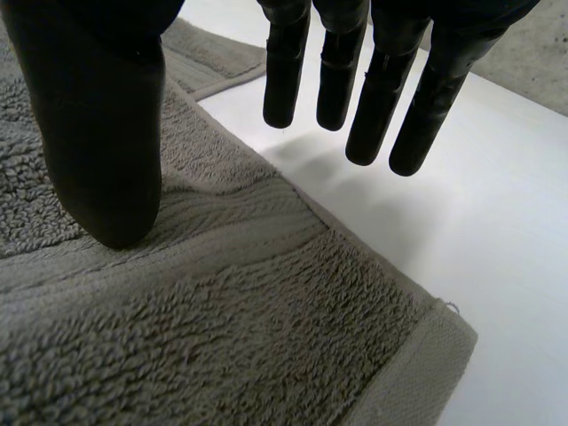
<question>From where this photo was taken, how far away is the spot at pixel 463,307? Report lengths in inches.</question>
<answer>5.9 inches</answer>
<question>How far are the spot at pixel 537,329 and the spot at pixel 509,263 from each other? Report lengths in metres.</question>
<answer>0.041 metres</answer>
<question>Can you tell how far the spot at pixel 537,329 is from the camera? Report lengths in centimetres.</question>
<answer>14.9 centimetres</answer>
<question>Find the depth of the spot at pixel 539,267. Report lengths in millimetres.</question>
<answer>183 millimetres</answer>
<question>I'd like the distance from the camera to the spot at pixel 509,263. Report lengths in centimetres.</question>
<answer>18.1 centimetres</answer>
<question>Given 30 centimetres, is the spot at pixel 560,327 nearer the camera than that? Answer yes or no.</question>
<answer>yes</answer>
